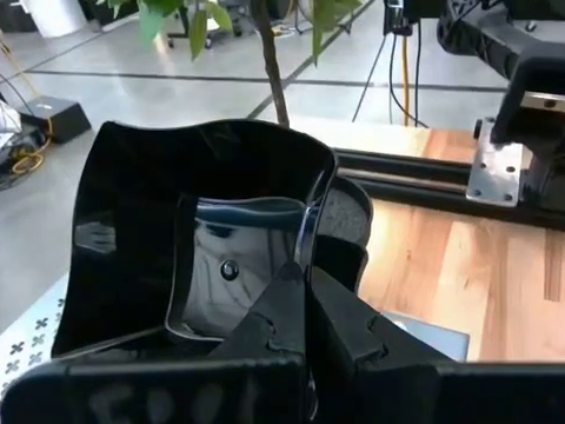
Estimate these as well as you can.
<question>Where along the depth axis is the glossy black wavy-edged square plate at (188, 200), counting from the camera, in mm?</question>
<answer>165mm.</answer>
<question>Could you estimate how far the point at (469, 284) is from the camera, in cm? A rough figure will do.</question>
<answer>38cm.</answer>
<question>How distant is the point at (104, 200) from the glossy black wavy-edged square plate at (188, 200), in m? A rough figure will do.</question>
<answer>0.04m.</answer>
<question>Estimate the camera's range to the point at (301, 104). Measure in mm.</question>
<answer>2539mm.</answer>
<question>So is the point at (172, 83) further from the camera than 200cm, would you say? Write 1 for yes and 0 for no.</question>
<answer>1</answer>
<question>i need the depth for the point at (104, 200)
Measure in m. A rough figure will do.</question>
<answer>0.16m.</answer>
